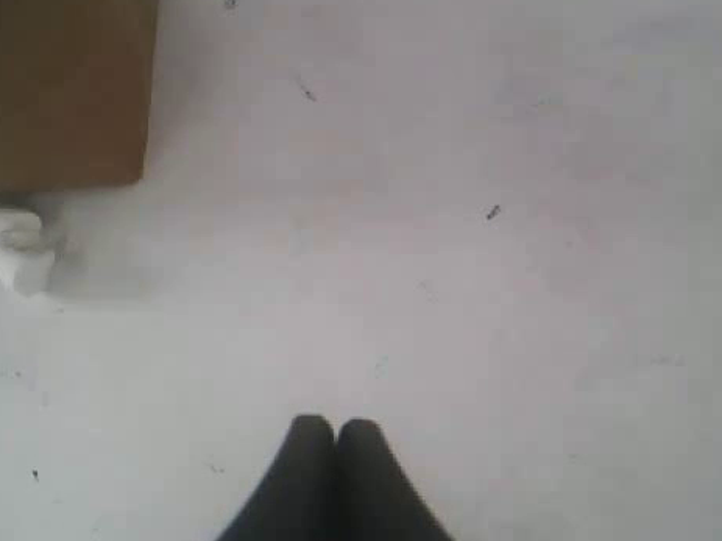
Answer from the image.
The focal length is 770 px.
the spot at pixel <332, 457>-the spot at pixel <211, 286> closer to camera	spot at pixel <332, 457>
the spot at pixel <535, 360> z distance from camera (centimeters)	28.1
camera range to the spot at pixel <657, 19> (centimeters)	32.8
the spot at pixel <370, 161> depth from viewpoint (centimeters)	32.4
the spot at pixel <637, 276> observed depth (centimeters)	28.8
